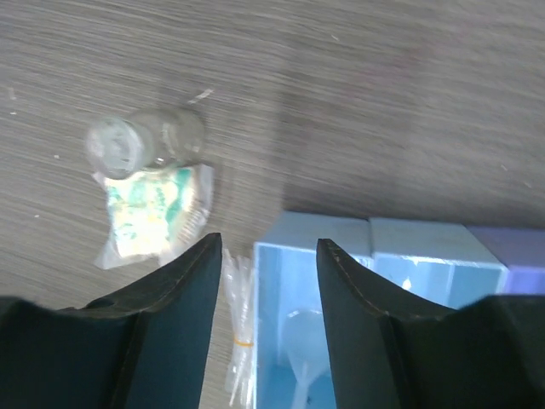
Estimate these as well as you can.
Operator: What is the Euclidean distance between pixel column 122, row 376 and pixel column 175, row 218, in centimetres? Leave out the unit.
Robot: 22.3
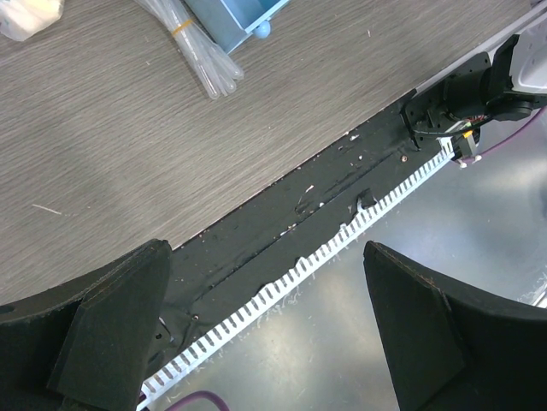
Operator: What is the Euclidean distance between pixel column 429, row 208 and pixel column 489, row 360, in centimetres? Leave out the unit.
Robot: 49.1
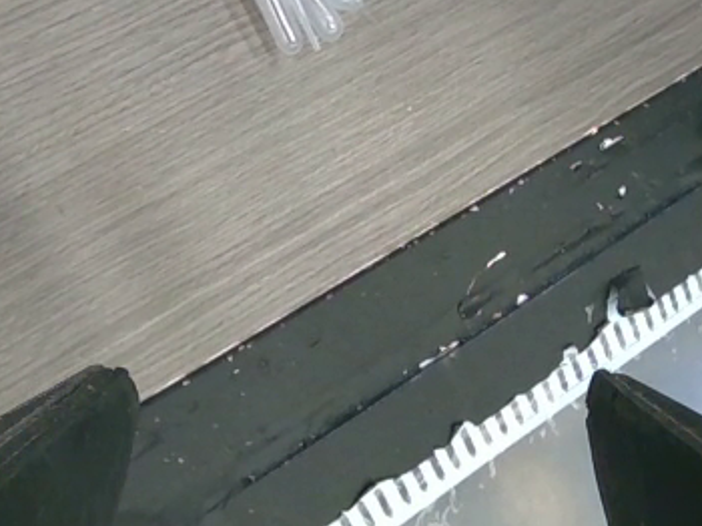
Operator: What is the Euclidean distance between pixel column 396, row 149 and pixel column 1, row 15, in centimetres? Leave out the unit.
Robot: 17.9
